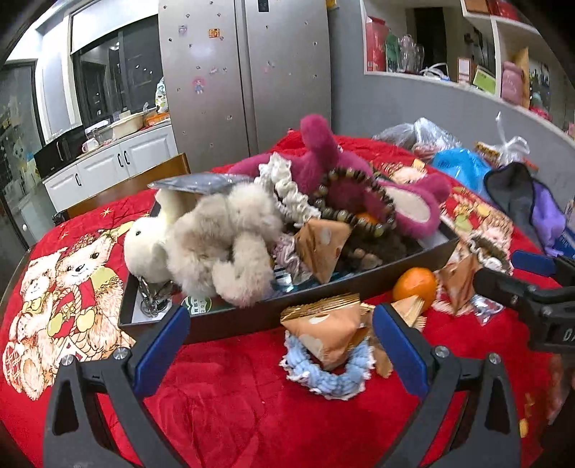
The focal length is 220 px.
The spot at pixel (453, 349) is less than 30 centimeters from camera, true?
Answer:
yes
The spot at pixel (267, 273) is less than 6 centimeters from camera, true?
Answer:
no
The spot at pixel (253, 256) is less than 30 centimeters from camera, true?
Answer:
yes
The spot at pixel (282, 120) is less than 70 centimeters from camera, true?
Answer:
no
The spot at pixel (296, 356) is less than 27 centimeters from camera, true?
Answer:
yes
